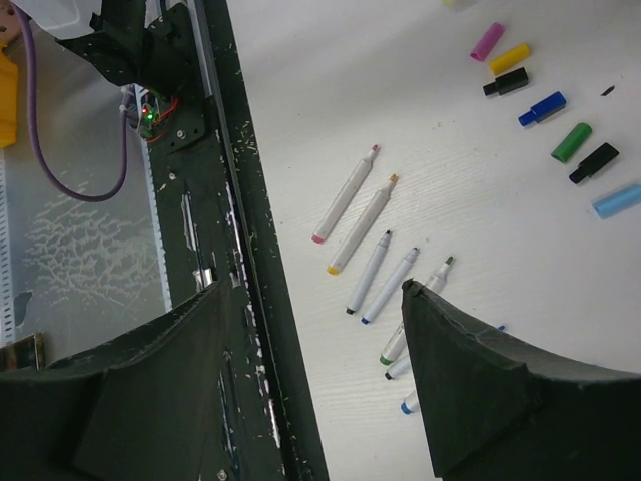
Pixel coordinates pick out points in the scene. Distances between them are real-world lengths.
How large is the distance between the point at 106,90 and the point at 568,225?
61.7 cm

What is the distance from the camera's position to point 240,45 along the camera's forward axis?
0.47 meters

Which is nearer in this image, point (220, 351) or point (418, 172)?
point (220, 351)

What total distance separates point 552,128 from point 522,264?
0.11 meters

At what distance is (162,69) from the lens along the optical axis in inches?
17.81

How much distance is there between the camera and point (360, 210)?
381 millimetres

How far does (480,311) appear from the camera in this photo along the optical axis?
0.32 m

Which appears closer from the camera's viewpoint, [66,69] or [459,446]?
[459,446]

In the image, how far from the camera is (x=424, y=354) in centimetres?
11.6

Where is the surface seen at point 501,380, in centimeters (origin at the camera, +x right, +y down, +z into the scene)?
(3.2, 2.4, 6.8)

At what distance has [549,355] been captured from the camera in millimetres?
78

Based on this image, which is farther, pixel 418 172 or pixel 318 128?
pixel 318 128

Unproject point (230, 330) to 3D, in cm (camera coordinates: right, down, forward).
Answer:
(-9.9, 9.8, 43.4)

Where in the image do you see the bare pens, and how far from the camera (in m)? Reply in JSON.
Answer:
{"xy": [361, 225], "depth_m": 0.370}

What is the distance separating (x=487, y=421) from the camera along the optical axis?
7.4cm

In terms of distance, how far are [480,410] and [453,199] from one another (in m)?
0.29

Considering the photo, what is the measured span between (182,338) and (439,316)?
0.07 meters

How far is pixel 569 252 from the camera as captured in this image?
0.30 meters
